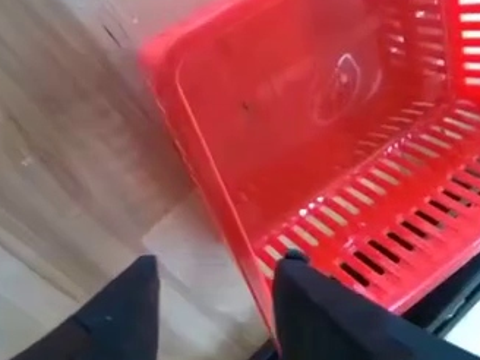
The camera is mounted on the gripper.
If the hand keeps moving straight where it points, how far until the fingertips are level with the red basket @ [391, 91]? 98 mm
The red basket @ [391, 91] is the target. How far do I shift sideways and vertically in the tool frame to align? right 78 mm, then up 27 mm
